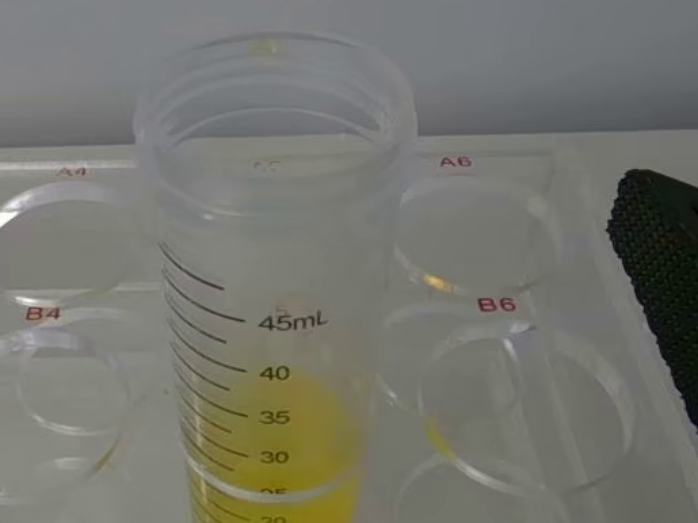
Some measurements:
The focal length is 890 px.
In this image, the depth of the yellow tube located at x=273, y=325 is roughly 10.2 cm.
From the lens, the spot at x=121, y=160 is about 27.9 cm away.
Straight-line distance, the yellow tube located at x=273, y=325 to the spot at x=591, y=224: 18.3 cm.
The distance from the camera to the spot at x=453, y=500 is 19.1 cm.
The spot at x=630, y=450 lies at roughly 21.4 cm from the camera.
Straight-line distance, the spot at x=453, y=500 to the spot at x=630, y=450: 4.8 cm.
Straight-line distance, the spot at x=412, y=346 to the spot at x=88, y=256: 9.0 cm.
